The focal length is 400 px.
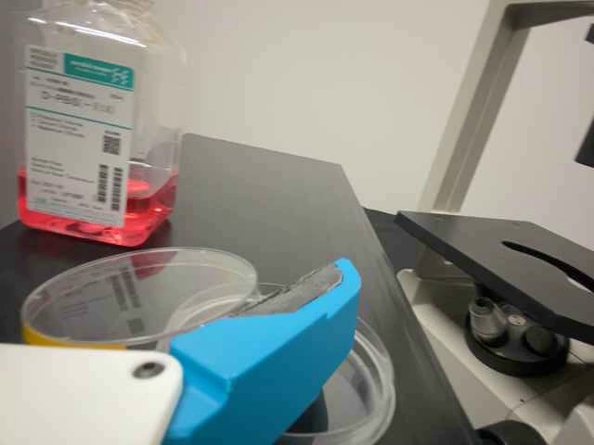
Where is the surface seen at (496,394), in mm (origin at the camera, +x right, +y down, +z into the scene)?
(144, 122, 291)

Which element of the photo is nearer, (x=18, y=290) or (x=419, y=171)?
(x=18, y=290)

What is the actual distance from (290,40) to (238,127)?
234 millimetres

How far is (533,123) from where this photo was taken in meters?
0.963

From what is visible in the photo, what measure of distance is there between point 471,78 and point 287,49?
0.647 m

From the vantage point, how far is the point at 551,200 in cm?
102.6

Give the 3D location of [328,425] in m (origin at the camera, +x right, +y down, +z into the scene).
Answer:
(0.012, 0.071, 0.142)

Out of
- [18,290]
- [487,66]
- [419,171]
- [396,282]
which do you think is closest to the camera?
[18,290]

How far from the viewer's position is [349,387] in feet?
0.534

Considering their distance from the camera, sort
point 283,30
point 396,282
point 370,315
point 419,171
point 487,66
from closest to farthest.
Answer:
point 370,315, point 396,282, point 487,66, point 283,30, point 419,171

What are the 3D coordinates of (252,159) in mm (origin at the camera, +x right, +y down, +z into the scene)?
(-53, -84, 535)

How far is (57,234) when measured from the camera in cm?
23.9

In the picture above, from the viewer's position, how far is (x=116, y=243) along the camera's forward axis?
0.237 metres

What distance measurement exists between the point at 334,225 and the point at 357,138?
0.693 m

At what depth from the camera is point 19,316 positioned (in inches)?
6.59

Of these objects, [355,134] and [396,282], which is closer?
[396,282]

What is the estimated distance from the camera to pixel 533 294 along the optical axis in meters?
0.243

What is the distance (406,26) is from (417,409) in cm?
93.0

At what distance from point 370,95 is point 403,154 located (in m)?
0.167

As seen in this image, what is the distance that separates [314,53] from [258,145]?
25.2 cm

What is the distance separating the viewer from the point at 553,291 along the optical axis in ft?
0.837

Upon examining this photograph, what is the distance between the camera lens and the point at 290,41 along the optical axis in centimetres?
93.1

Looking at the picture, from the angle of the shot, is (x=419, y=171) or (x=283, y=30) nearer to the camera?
(x=283, y=30)
